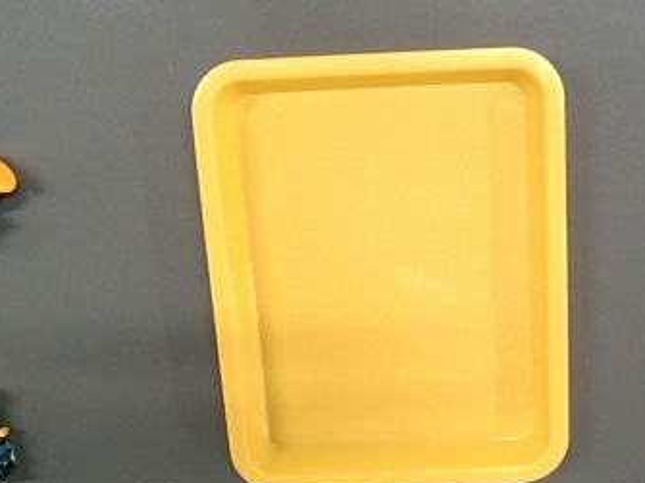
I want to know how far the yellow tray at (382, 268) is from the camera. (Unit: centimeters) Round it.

58 cm from the camera.

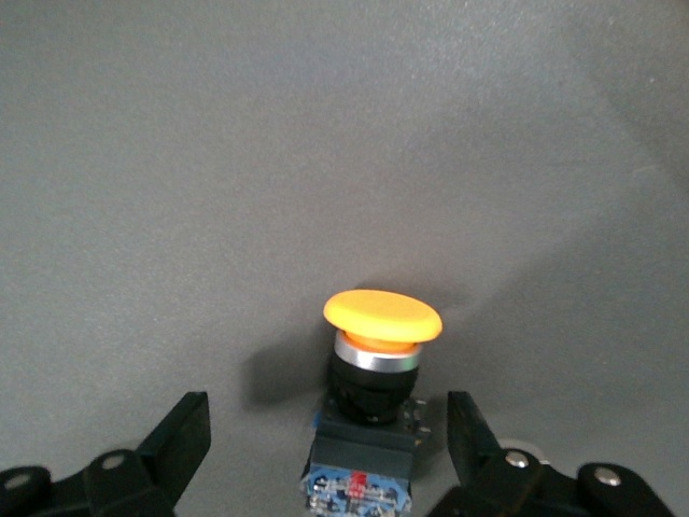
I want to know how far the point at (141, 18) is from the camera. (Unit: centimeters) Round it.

15 cm from the camera.

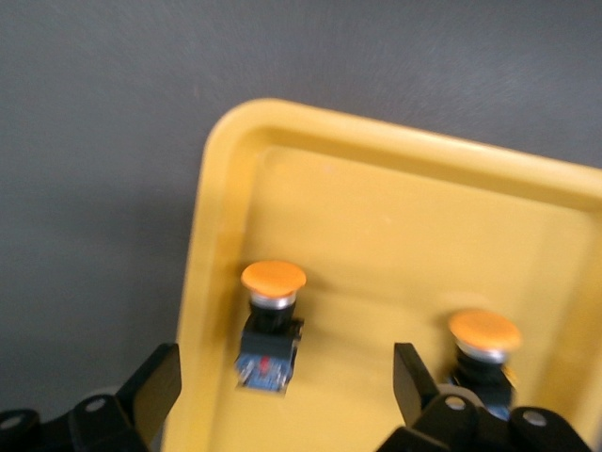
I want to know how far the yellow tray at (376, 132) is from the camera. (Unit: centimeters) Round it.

20 cm from the camera.

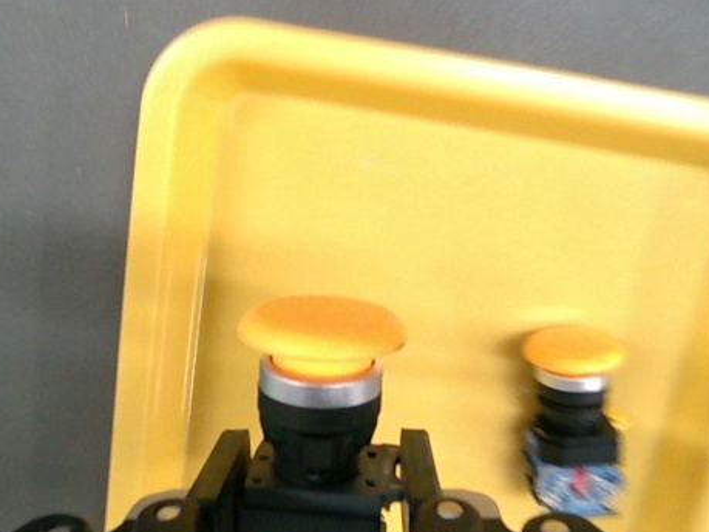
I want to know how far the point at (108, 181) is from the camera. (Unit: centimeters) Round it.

26 cm from the camera.

